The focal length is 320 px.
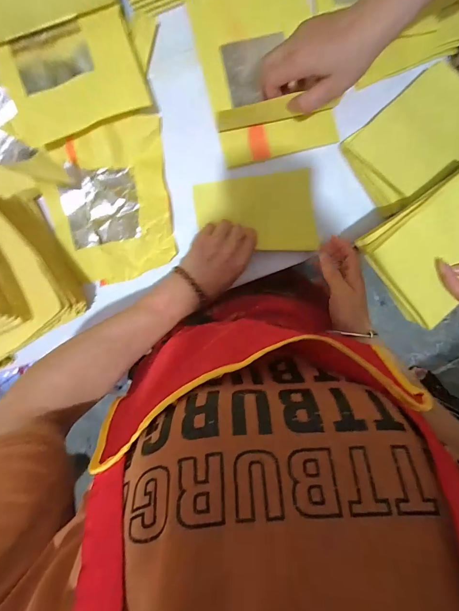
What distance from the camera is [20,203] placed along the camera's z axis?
16.55 inches

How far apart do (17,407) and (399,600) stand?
0.290m

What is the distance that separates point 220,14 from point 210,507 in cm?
55.7

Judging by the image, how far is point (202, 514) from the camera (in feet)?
0.504

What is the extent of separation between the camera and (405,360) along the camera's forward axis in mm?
1335

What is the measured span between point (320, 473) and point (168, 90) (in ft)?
1.573

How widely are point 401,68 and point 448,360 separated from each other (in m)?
1.319

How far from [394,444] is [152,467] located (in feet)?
0.417

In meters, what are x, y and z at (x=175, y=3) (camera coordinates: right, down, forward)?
(-0.072, -0.406, 0.412)

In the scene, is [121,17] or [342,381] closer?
[342,381]

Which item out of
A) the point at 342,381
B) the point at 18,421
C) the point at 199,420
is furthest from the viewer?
the point at 18,421

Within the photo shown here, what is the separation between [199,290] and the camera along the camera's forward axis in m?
0.372

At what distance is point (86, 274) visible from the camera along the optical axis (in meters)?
0.449

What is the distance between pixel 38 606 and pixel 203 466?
0.094m

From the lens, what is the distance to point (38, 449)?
0.790 feet

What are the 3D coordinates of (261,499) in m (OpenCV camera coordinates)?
(0.016, 0.093, 0.159)

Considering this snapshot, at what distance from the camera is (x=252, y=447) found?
0.171 meters

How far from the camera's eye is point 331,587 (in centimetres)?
13.5

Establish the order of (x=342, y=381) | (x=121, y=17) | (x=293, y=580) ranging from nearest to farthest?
(x=293, y=580) → (x=342, y=381) → (x=121, y=17)

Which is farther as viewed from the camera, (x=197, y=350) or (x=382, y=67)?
(x=382, y=67)

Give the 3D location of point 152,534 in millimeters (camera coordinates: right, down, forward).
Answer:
(-34, 103, 153)

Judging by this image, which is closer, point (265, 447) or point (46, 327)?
point (265, 447)

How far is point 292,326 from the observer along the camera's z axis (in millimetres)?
404
